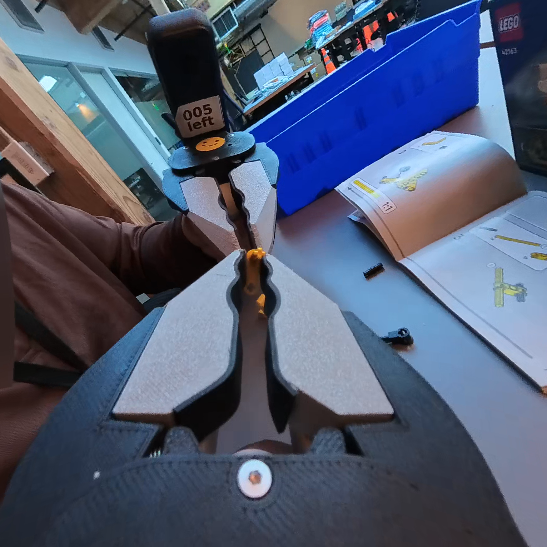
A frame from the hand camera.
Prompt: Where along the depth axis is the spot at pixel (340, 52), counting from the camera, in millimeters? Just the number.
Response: 5047

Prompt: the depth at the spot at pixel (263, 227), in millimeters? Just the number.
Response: 172

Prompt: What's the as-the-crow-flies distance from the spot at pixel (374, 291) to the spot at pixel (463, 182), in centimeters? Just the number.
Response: 10.3

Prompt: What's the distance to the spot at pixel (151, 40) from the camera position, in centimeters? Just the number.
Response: 18.4

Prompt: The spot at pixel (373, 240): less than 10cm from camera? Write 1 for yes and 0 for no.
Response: 0

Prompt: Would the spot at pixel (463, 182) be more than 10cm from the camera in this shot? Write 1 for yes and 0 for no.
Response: 1

